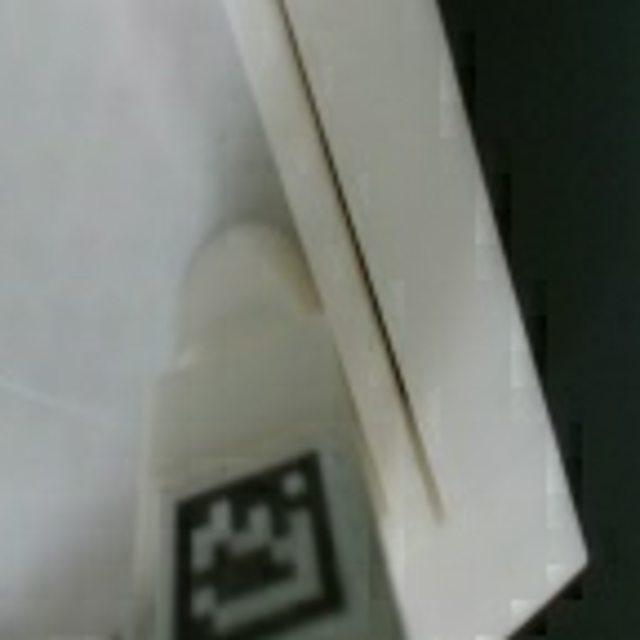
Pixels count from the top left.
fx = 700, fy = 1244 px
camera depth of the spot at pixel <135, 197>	142 mm
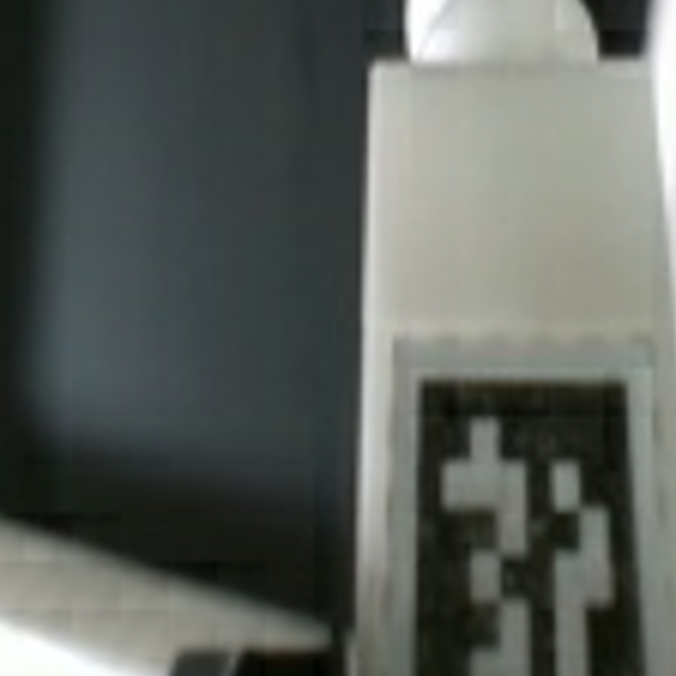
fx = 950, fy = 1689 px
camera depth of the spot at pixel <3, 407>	293 mm
